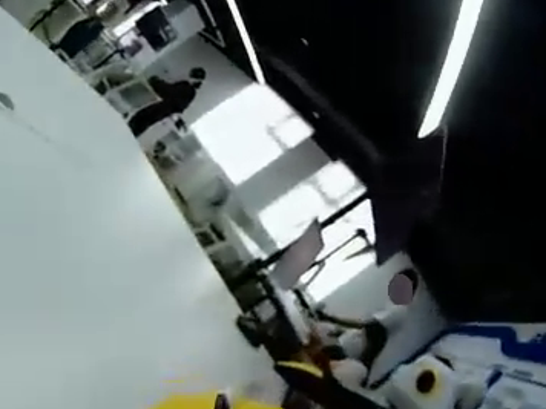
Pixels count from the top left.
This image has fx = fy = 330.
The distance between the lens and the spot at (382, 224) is 109cm.
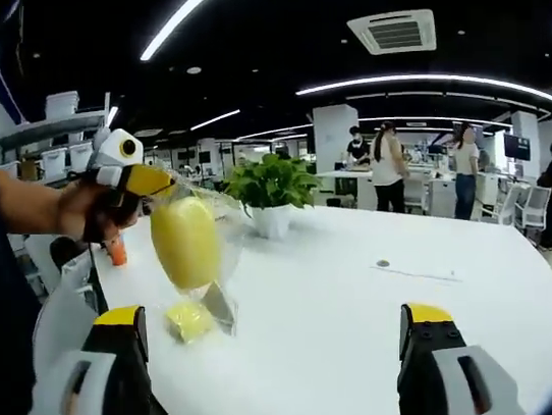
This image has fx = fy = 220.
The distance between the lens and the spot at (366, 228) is 90cm.
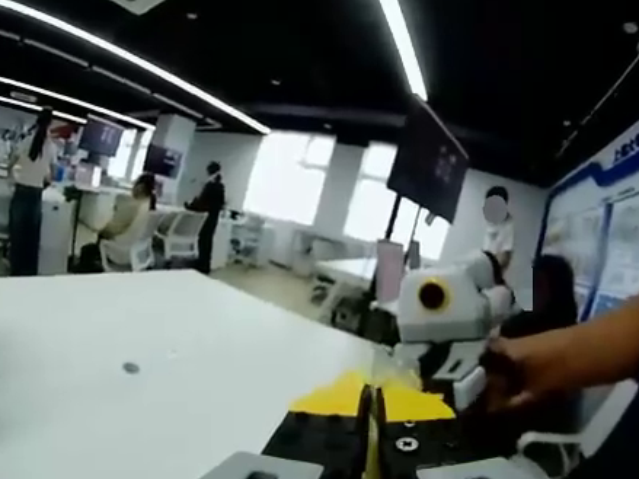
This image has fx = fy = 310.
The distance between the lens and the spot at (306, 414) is 8cm.
